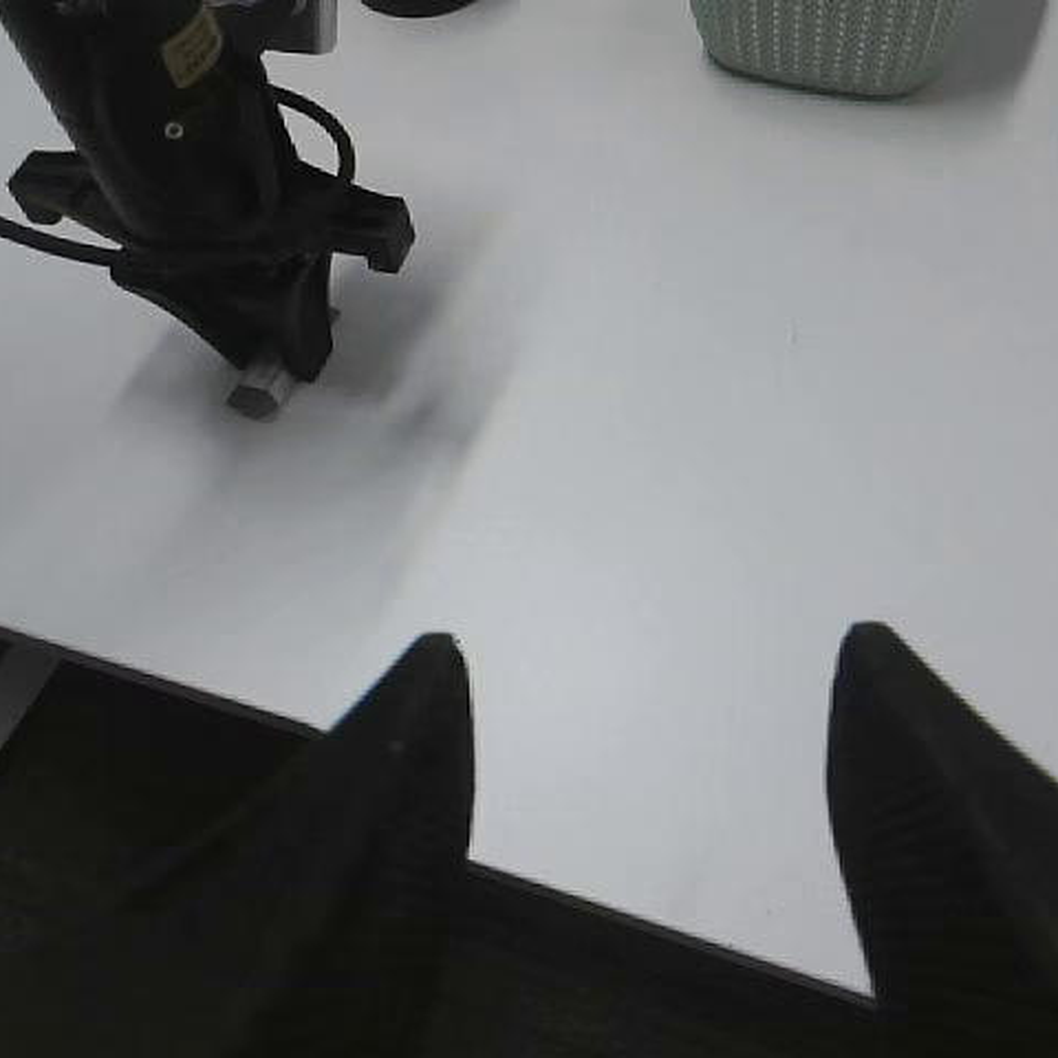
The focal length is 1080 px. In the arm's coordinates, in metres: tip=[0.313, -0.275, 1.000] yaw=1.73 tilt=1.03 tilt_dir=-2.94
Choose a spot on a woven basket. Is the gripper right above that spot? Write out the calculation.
Woven basket: at (829, 45)
Where the gripper would land: (703, 1022)
Gap right in the picture: about 0.075 m
Gap up in the picture: about 0.398 m
Picture right, in the arm's axes = (cos(yaw), sin(yaw)) = (cos(1.73), sin(1.73)) = (-0.159, 0.987)
Picture up, in the arm's axes = (-sin(yaw), cos(yaw)) = (-0.987, -0.159)
Move = gap right * picture right + gap up * picture up = 0.075 * (-0.159, 0.987) + 0.398 * (-0.987, -0.159) = (-0.405, 0.011) m
New position = tip + move = (0.313, -0.275) + (-0.405, 0.011) = (-0.092, -0.264) m
Distance to move = sqrt((-0.405)^2 + 0.011^2) = 0.405 m
Lined up (within 0.02 m)? 0.405 >= 0.02, so no
